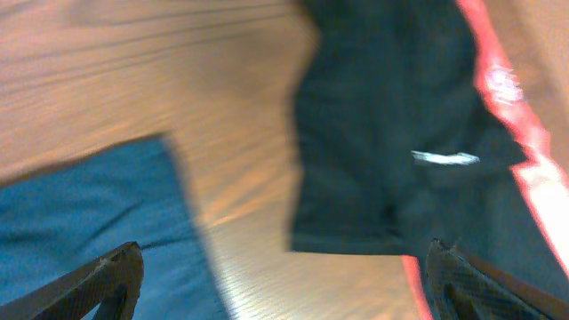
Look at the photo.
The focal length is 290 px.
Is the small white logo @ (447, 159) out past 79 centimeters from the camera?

no

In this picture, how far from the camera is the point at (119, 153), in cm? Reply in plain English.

The depth is 29.2 centimeters.

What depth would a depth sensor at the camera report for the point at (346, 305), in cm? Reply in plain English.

Looks like 31.3 centimeters.

